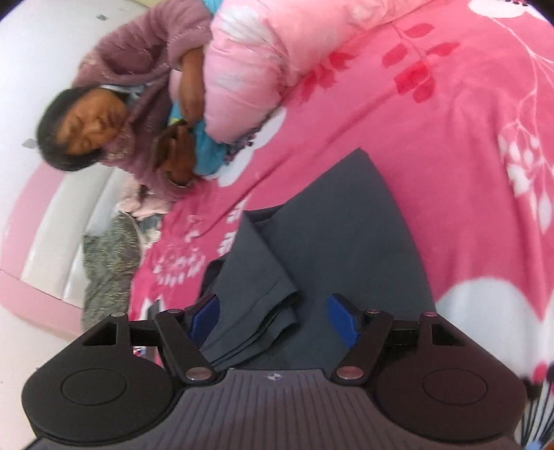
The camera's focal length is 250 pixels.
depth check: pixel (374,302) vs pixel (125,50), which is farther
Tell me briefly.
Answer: Pixel (125,50) is more distant.
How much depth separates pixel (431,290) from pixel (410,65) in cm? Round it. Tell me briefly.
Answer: 9 centimetres, approximately.
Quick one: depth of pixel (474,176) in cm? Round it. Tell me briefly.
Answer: Depth: 14 centimetres.
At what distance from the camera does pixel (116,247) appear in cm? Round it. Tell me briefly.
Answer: I'd say 66 centimetres.
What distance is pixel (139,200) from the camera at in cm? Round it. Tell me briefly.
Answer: The depth is 70 centimetres.
